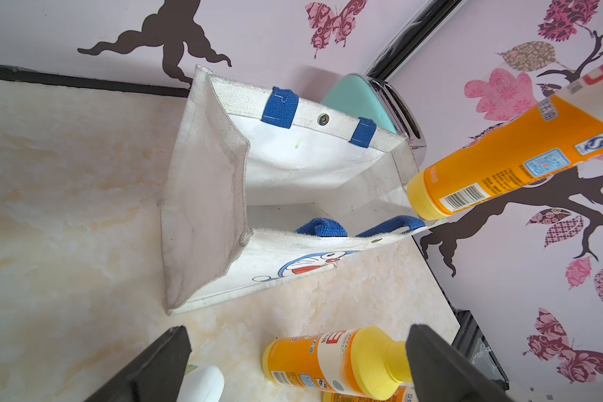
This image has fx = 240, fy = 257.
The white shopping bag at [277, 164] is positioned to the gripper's left.
